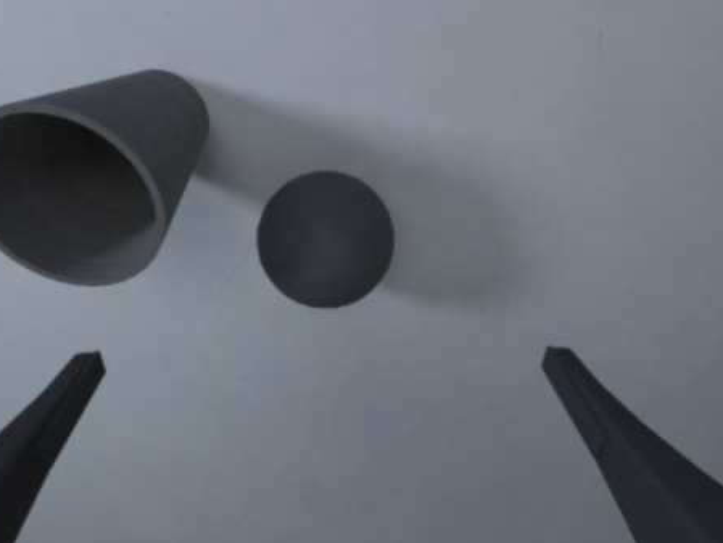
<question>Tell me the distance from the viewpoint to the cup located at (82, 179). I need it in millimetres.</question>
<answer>207 millimetres</answer>
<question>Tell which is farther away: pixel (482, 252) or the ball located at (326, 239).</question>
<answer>pixel (482, 252)</answer>
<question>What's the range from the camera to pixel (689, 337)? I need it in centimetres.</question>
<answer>34.6 centimetres</answer>
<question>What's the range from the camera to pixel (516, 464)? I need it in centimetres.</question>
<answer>42.9 centimetres</answer>
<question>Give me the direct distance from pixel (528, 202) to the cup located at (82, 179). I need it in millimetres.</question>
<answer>239 millimetres</answer>
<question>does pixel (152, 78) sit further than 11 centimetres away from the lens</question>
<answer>yes</answer>
